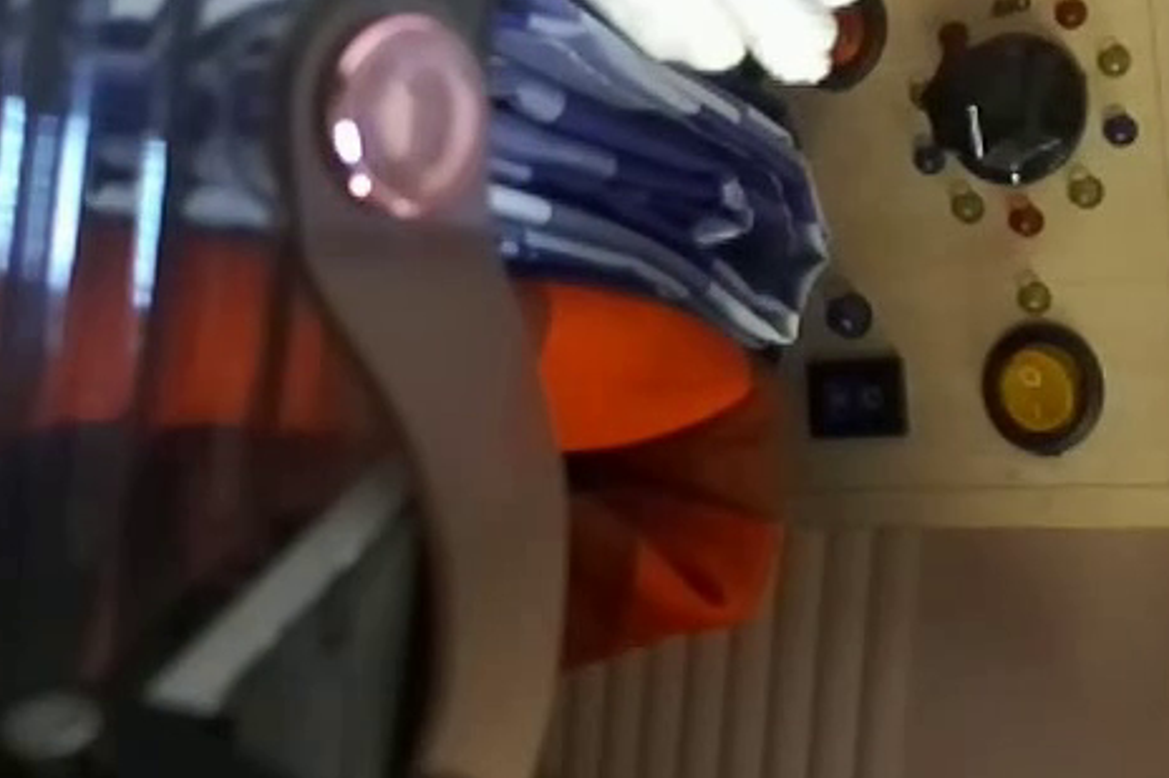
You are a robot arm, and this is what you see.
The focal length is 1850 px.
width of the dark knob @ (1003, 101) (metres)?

0.029

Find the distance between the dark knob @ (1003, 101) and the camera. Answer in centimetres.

33.7

